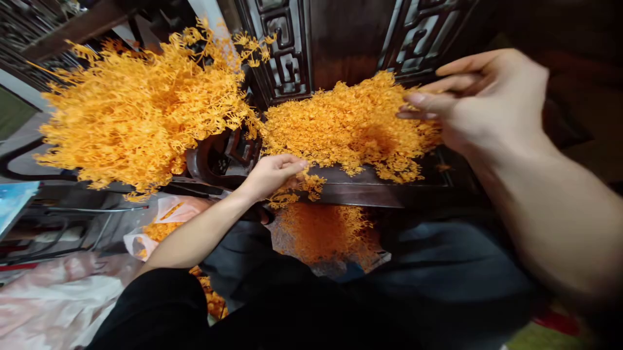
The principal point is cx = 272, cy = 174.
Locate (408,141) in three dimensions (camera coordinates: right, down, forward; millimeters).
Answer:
(357, -116, 400)

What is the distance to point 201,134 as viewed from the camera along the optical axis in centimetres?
27.9

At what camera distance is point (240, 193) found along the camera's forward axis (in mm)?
235

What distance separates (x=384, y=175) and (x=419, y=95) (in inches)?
10.61

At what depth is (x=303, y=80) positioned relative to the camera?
0.497m

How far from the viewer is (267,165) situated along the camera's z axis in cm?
24.3

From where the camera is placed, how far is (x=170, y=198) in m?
0.658

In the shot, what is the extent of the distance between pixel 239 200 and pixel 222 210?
1.35 inches

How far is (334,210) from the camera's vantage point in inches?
20.79

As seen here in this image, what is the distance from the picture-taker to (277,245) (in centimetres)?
70.6

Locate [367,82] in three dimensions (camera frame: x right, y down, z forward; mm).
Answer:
(268, -344, 430)

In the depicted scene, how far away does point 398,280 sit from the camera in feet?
0.929

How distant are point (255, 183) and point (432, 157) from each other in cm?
48.4

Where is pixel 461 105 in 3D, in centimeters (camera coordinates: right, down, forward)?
(19.0, -9.3, 15.4)

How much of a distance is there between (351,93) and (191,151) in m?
0.471

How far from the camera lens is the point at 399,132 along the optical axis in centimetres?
38.3

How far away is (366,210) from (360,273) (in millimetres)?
282
